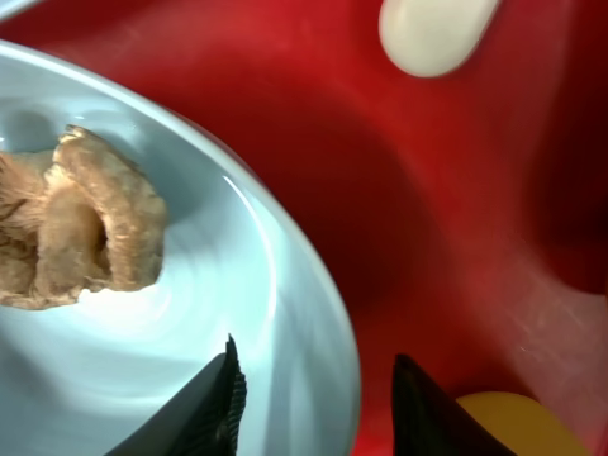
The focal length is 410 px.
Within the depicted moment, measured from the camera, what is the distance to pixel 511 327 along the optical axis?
0.126m

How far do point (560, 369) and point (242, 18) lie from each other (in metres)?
0.143

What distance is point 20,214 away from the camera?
0.277 ft

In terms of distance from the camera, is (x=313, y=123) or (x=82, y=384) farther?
(x=82, y=384)

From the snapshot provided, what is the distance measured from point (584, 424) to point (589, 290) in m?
0.059

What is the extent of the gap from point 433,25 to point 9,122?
3.57 inches

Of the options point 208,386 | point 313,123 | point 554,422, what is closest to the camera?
point 208,386

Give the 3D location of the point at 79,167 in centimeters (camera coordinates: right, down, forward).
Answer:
(-4.1, -1.1, 7.7)

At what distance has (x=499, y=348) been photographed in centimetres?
13.0

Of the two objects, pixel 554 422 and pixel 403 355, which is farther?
pixel 554 422

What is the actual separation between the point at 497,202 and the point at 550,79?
32 mm

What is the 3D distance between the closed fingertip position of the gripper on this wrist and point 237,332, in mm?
30

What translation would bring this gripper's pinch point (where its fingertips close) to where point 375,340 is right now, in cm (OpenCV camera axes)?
(2.0, 0.1, 3.2)

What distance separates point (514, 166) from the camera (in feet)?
0.346

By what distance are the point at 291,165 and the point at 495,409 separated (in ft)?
0.321

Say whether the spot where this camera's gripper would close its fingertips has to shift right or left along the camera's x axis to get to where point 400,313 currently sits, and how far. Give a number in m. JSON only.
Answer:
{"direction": "right", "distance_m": 0.027}

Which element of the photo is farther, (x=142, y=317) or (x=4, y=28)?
(x=142, y=317)

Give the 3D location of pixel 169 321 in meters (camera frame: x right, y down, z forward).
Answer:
(-0.038, 0.026, 0.117)

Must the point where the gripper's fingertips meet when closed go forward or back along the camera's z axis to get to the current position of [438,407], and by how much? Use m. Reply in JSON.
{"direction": "back", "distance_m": 0.029}

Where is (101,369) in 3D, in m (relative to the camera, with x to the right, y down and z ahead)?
(-0.060, 0.042, 0.122)

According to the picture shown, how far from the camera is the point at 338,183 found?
10.7 centimetres

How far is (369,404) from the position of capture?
0.138 m

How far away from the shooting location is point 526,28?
0.092m

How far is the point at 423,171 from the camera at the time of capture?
10.6cm

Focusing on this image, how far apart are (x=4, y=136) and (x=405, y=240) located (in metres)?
0.097

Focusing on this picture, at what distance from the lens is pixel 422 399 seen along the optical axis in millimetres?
69

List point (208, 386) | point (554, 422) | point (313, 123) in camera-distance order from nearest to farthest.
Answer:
point (208, 386) < point (313, 123) < point (554, 422)
